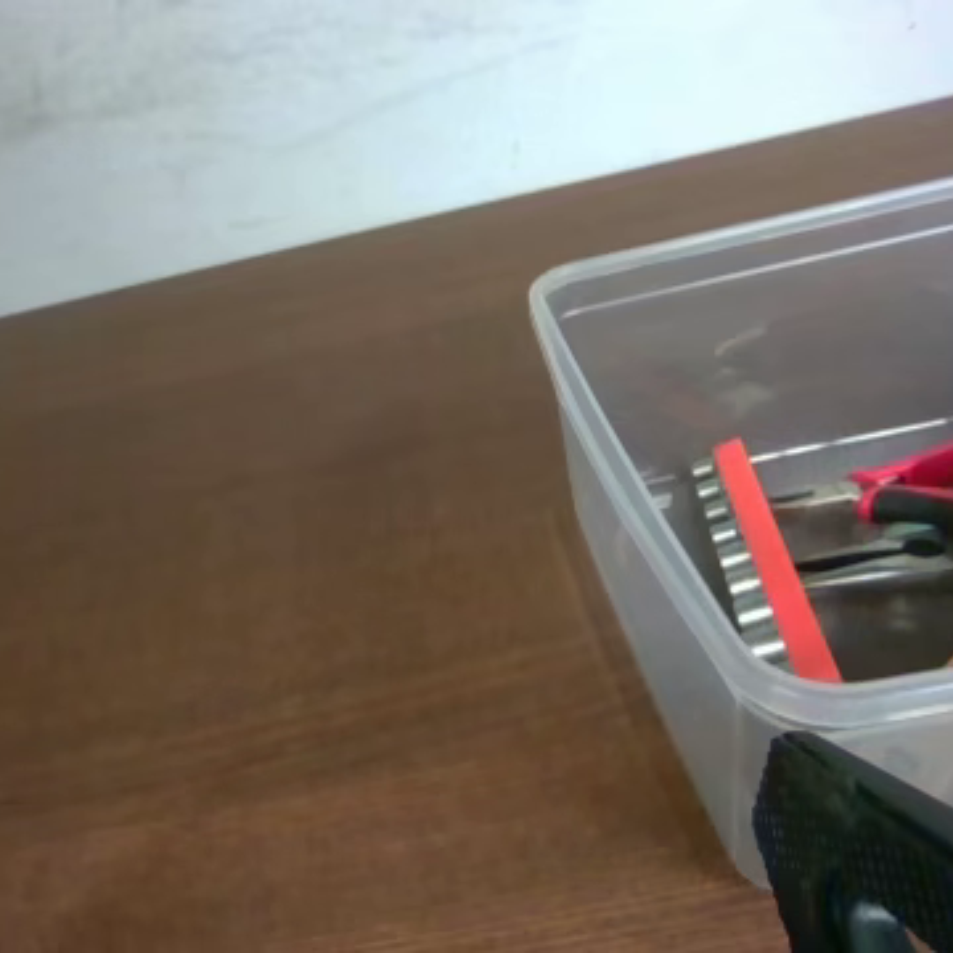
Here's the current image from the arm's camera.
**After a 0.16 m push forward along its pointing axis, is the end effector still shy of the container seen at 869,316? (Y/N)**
Y

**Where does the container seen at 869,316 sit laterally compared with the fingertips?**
It comes to 18.4 cm right.

